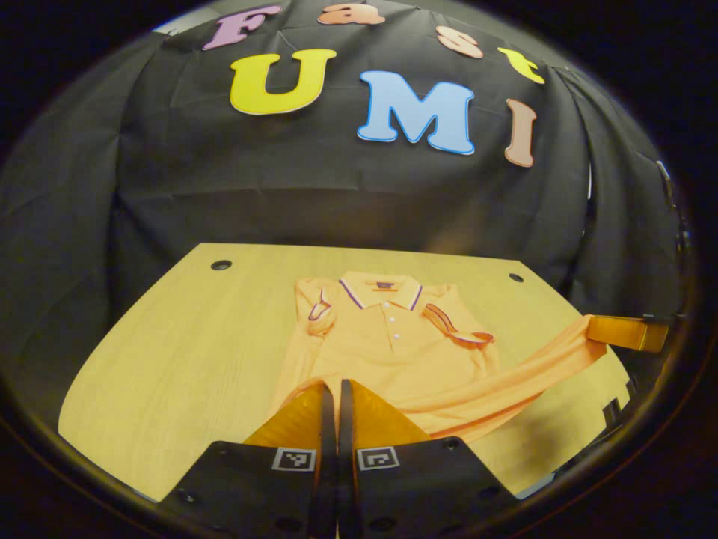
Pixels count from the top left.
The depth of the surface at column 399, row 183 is 66.7 centimeters.
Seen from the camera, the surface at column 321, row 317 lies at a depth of 36.4 centimeters.
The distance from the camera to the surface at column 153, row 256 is 68.7 centimeters.
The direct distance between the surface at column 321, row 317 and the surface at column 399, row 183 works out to 51.5 centimeters.
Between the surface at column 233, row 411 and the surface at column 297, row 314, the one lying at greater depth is the surface at column 297, row 314.
